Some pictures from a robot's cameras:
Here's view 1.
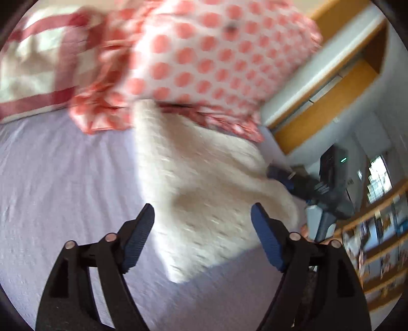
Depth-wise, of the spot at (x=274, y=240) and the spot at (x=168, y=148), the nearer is the spot at (x=274, y=240).
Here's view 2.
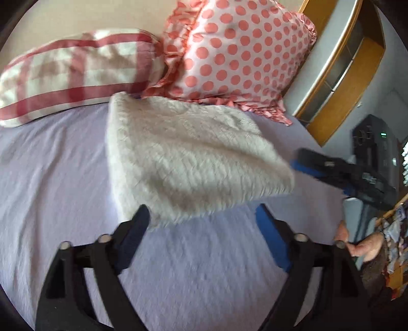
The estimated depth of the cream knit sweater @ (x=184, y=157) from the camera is 16 cm.
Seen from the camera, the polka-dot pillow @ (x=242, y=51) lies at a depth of 29 cm.
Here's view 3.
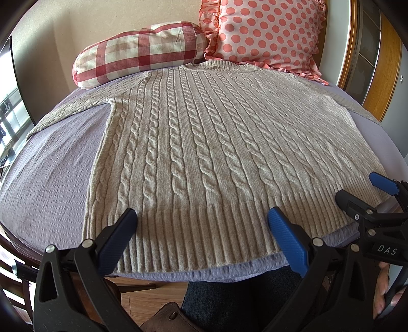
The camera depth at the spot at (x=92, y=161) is 16 cm.
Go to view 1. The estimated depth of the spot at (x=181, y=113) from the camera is 32 cm.
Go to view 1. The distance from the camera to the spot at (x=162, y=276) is 15 cm.
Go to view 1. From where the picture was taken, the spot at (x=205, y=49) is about 19 cm away.
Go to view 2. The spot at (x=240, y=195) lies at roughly 18 cm from the camera.
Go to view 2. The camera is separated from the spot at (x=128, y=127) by 17 cm.
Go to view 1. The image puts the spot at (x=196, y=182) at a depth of 18 cm.
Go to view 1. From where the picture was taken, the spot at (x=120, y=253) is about 6 cm away.
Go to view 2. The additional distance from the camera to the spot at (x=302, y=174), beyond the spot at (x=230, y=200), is 19 cm.
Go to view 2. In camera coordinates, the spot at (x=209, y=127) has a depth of 23 cm.
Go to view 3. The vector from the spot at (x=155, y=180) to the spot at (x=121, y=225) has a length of 6 cm.
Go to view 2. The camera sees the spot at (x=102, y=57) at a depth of 18 cm.
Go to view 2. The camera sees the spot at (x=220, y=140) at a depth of 22 cm.
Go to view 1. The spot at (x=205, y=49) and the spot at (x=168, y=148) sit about 17 cm from each other.
